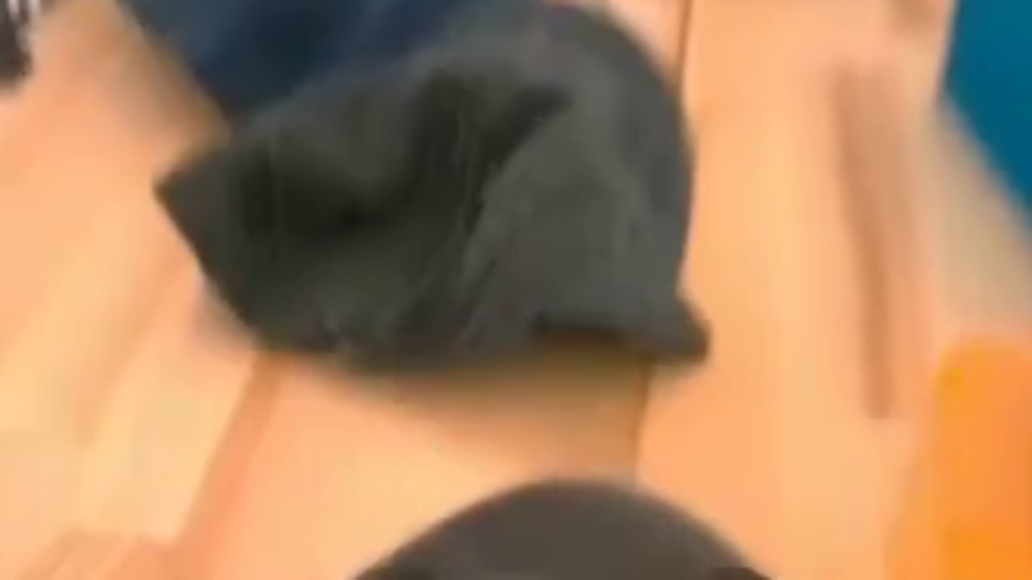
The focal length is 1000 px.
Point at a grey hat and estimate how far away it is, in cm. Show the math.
Pixel: (435, 218)
Edge pixels: (159, 191), (689, 173)
Span in the image = √((689 − 159)² + (191 − 173)²) = 530 px
Real span ≈ 18.6 cm
Depth = focal length × real span ÷ span in the image = 1000 × 18.6 ÷ 530 = 35.1 cm
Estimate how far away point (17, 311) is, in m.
0.38
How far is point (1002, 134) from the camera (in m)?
0.38
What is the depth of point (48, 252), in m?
0.40
